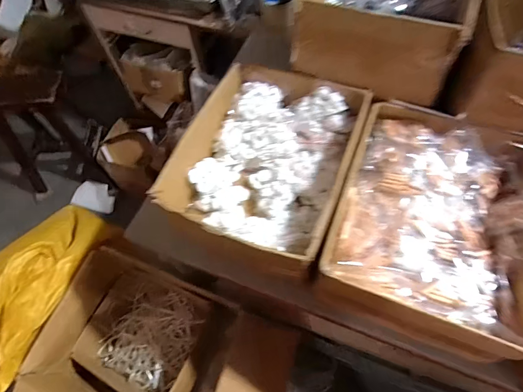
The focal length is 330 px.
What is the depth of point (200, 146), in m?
0.501
